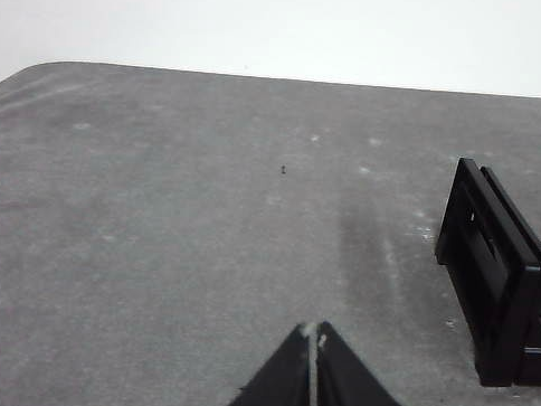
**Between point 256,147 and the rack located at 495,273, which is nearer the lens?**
rack located at 495,273

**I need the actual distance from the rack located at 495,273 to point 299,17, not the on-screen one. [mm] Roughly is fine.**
502

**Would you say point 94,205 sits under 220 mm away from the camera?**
no

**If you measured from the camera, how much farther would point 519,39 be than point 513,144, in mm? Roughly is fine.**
107

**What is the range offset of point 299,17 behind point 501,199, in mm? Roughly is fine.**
388

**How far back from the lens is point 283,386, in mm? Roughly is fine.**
90

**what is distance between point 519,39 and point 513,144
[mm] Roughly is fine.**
194

